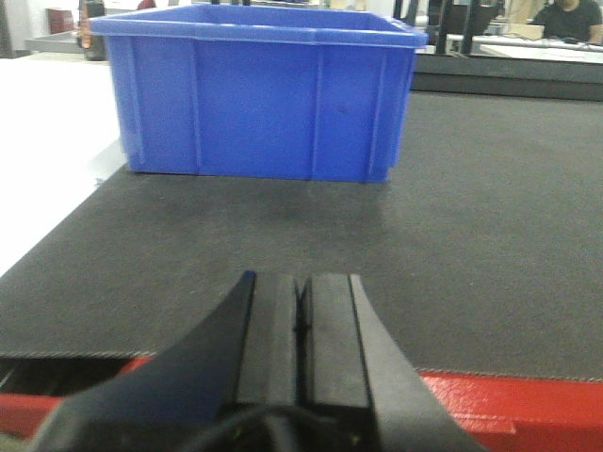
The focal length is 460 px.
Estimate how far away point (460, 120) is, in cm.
87.1
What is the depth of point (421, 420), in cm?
7.2
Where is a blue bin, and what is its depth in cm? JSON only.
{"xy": [258, 91], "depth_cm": 51.3}
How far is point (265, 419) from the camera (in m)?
0.07
